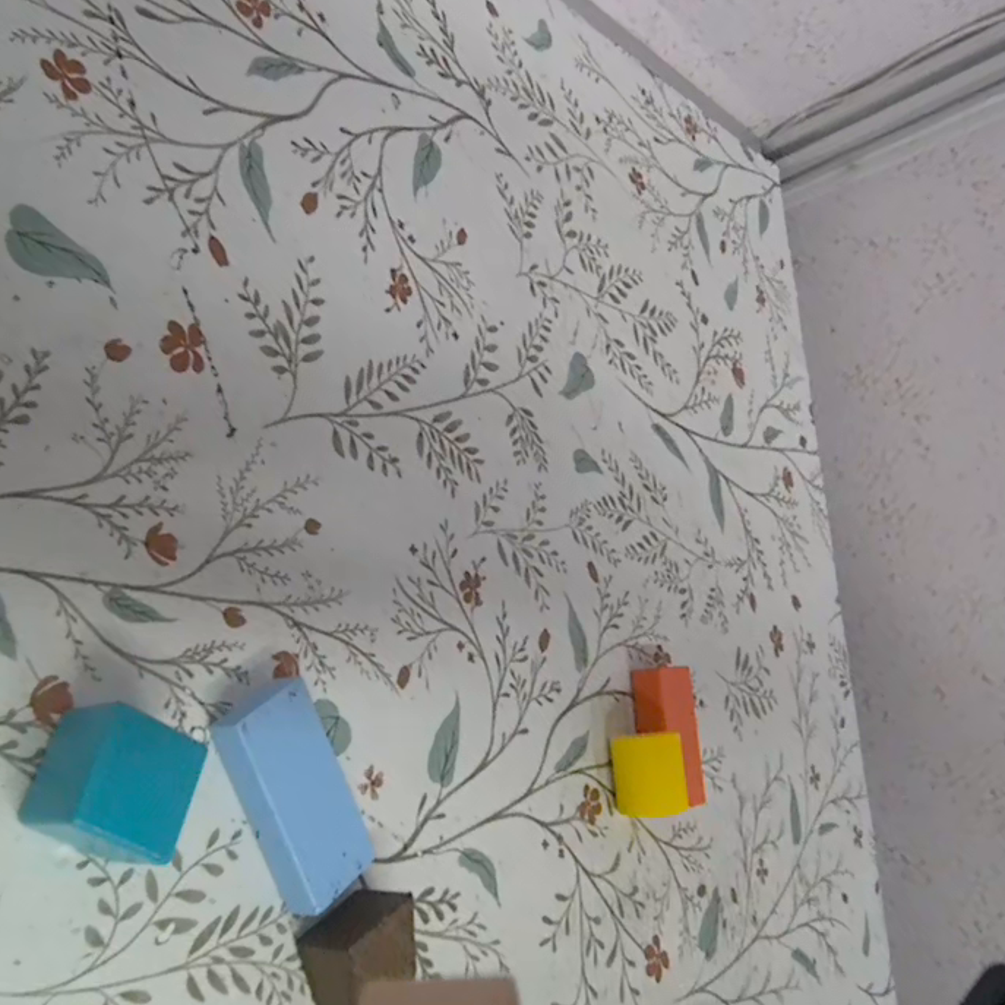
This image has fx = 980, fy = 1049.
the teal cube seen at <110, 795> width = 1.5 inches
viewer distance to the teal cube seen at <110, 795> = 9.3 inches
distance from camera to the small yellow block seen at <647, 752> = 16.7 inches
